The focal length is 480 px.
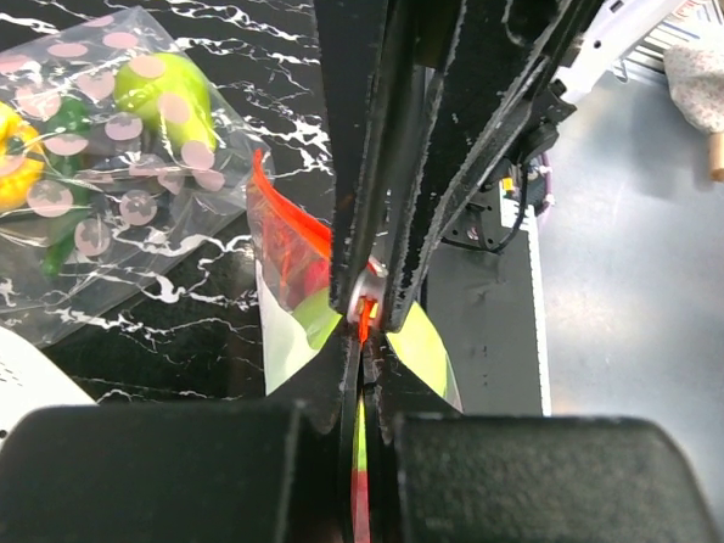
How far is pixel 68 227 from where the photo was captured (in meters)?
0.325

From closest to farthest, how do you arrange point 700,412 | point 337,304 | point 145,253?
point 337,304
point 145,253
point 700,412

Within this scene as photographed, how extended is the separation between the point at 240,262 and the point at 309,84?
0.222m

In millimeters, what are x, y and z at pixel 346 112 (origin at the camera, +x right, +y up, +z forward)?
(-3, 33, 98)

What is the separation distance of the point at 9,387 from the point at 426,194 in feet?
1.111

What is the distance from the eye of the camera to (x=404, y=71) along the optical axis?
0.100 m

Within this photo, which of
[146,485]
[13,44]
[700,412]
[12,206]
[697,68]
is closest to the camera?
[146,485]

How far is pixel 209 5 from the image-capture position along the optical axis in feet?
1.670

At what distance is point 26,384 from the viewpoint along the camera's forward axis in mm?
315

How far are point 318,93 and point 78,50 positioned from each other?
0.224m

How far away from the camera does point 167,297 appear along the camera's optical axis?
379 mm

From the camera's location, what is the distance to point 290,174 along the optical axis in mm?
457

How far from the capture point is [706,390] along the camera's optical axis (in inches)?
19.90

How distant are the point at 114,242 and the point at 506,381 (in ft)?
1.147

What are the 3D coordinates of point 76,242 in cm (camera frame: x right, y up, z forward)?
(-19.6, 2.0, 32.5)

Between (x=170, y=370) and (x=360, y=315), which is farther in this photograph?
(x=170, y=370)

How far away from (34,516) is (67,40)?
43.9cm

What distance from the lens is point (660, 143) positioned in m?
0.656

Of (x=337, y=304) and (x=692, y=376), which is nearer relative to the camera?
(x=337, y=304)

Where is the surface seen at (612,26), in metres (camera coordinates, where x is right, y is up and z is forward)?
(0.188, 0.184, 0.349)

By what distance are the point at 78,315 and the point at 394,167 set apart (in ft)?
1.086

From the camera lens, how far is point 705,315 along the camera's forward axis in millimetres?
549
